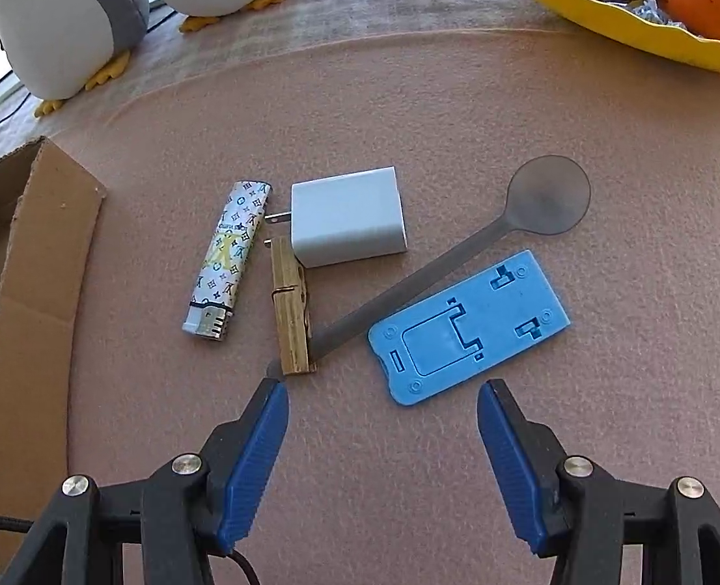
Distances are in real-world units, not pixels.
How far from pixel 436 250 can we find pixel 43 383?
0.220 meters

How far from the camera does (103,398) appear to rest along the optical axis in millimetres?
186

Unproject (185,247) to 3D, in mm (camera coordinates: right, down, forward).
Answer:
(-95, -24, 204)

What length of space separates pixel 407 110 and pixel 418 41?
67 mm

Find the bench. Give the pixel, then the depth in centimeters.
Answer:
[673, 254], 14.9 centimeters

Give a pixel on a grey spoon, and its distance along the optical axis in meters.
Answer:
(549, 196), 0.163 meters

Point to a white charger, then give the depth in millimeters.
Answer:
[347, 218], 163 millimeters

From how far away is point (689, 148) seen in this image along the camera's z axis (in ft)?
0.533

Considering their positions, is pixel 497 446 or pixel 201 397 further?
pixel 201 397

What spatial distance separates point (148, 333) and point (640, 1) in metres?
0.408

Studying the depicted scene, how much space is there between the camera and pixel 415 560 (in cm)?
13.4

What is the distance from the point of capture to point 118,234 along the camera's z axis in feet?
0.720

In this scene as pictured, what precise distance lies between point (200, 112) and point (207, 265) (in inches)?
5.00

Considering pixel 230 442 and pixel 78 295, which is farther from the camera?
pixel 78 295

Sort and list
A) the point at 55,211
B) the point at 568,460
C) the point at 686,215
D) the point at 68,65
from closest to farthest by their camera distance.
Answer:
the point at 568,460 < the point at 686,215 < the point at 55,211 < the point at 68,65

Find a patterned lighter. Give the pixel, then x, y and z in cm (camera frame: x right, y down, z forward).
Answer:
(230, 261), at (-6.1, -1.4, 18.2)

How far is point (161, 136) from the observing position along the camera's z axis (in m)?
0.241

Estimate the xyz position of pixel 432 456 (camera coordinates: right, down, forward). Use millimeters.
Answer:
(28, 65, 148)

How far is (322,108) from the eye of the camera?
0.216 metres

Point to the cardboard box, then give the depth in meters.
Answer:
(48, 248), 0.179 meters

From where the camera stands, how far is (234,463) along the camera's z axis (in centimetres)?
7.8

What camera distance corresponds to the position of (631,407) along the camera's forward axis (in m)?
0.135

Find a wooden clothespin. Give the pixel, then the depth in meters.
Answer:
(292,313), 0.165 meters
